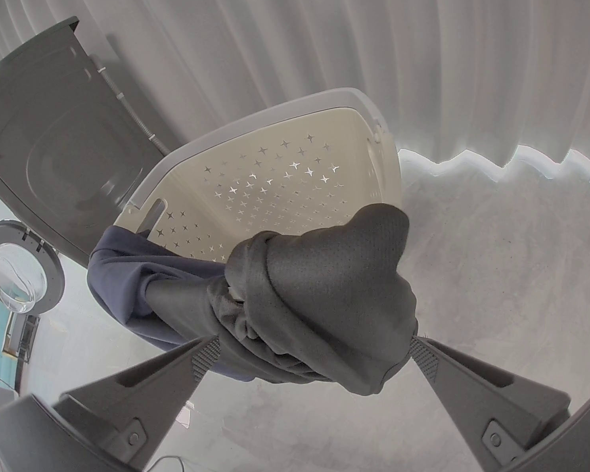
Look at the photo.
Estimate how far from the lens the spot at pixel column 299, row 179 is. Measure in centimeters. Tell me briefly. Maybe 35.0 cm.
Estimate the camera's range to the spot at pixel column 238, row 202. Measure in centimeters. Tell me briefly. The depth is 41.7 cm.
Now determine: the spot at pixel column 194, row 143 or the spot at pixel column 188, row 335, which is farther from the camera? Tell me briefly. The spot at pixel column 194, row 143 is the more distant one.
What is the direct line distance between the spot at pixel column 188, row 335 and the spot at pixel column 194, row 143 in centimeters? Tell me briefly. I get 30.0 cm.
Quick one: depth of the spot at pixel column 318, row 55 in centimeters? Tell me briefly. Depth: 39.7 cm.
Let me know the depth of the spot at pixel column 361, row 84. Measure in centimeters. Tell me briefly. 39.3 cm or so.
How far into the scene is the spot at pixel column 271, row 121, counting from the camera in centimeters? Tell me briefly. Roughly 27.3 cm from the viewpoint.
